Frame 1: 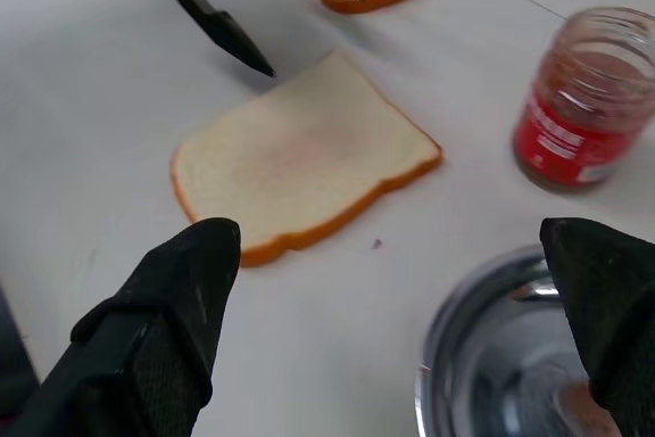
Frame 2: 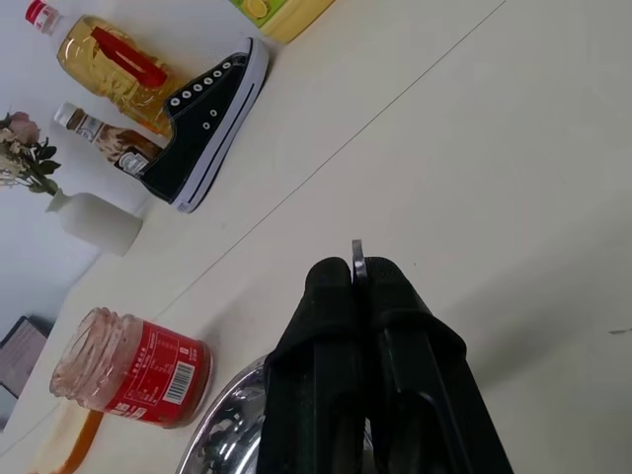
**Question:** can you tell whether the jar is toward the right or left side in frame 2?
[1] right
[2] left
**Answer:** [2] left

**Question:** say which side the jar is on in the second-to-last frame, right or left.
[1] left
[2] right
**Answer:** [2] right

